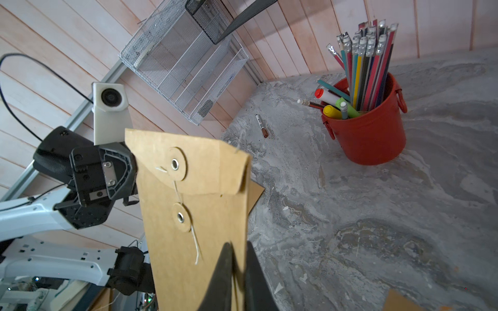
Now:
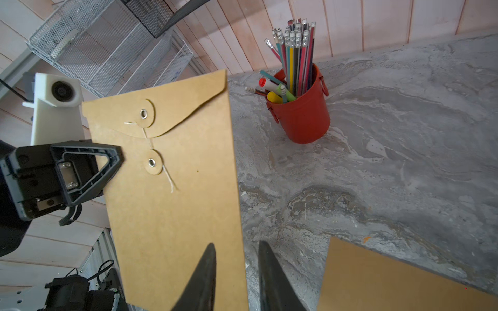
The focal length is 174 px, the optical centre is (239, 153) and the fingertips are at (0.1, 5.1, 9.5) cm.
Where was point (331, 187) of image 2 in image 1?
[397, 226]
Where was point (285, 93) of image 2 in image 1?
[346, 110]
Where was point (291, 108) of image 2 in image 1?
[352, 126]
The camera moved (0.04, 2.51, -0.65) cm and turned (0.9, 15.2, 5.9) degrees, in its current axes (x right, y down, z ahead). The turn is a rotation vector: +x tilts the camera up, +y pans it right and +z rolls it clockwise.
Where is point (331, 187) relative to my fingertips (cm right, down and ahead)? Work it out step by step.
Match in image 1: (397, 226)
Lens distortion: small, but non-square pixels can throw off triangulation
Depth ~ 29.8 cm
Right of the camera ~ 15.8 cm
Down from the camera ~ 5.4 cm
From the fingertips = (right, down, depth) - fingertips = (15.8, 5.4, 29.8) - (0.1, 5.1, 9.5) = (15.7, 0.3, 20.3) cm
Would the fingertips close on that exact spot? no
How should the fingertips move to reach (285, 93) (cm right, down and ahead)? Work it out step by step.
Match in image 1: (346, 110)
Lens distortion: small, but non-square pixels can throw off triangulation
Depth ~ 28.9 cm
Right of the camera ~ 7.8 cm
Down from the camera ~ -9.3 cm
From the fingertips = (right, down, depth) - fingertips = (7.8, -9.3, 28.9) - (0.1, 5.1, 9.5) = (7.7, -14.4, 19.4) cm
Would the fingertips close on that exact spot? no
